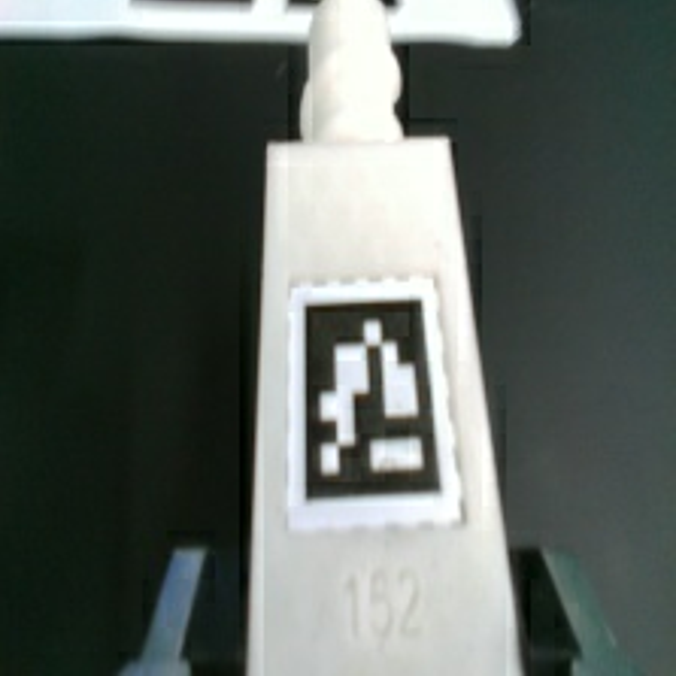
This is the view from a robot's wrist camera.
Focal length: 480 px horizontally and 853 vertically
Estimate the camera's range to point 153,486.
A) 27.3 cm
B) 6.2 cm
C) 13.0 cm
C
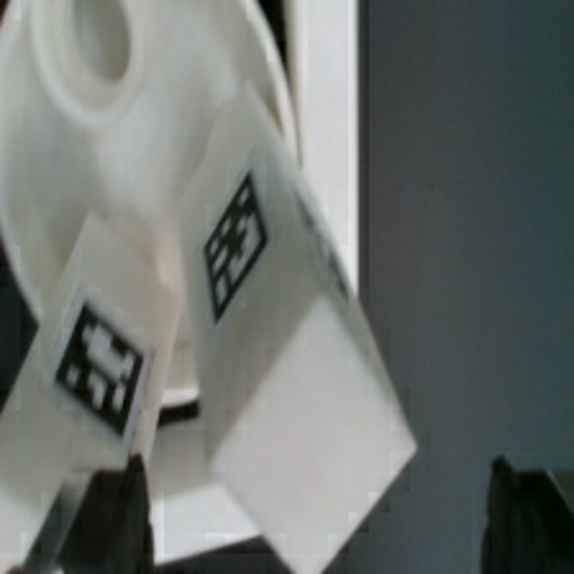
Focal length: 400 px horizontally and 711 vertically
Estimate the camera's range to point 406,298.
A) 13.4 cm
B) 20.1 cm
B
